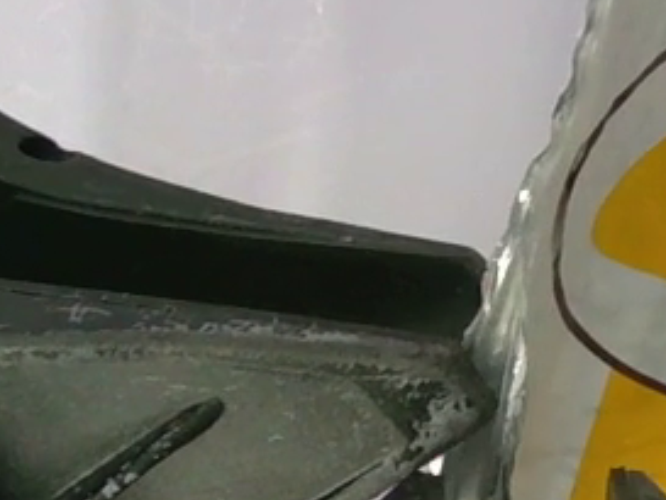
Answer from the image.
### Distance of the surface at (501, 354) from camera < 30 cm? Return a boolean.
true

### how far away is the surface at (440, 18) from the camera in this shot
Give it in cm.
61 cm

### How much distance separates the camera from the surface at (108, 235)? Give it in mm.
171 mm

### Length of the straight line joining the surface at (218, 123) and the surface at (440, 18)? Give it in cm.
14 cm

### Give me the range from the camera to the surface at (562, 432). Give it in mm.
162 mm

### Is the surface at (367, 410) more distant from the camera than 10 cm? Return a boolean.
true

